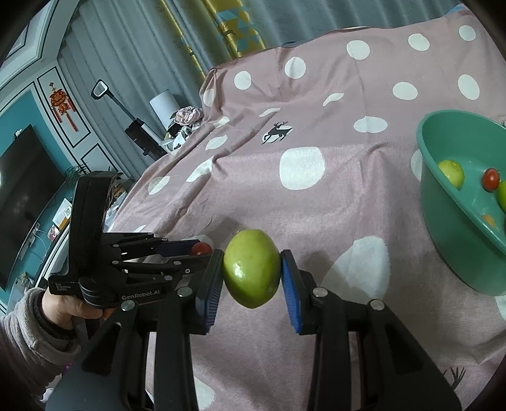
Quick check: is the green fruit at pixel <252, 260> more than 2.2in wide?
nope

Destination is the cherry tomato at pixel <201, 248>. Moving the green fruit at pixel <252, 260> there: closer to the camera or farther from the camera?
farther

